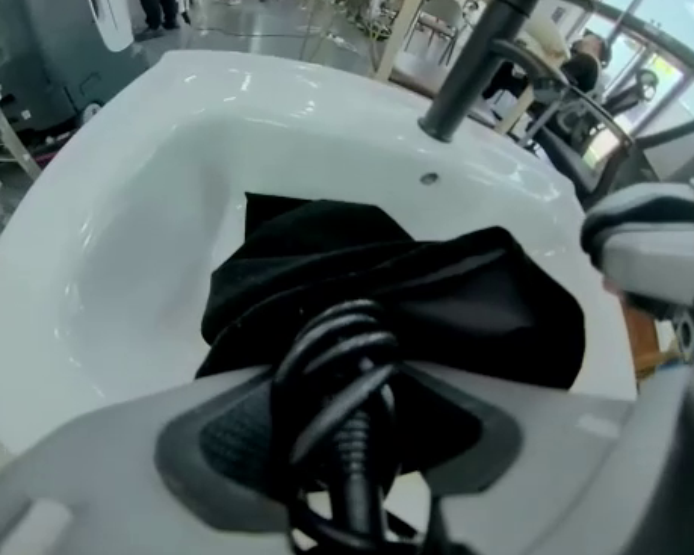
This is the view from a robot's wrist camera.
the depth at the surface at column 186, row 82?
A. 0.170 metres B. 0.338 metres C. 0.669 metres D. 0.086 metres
A
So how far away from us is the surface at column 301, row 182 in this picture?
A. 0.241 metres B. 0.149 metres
A
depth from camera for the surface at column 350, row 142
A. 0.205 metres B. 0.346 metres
A
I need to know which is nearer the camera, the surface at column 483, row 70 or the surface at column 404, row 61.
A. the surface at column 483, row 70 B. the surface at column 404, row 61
A
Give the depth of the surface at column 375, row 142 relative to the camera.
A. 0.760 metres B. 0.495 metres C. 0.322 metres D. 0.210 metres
D
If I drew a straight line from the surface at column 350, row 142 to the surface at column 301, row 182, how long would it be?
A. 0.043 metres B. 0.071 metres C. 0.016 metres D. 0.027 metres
B
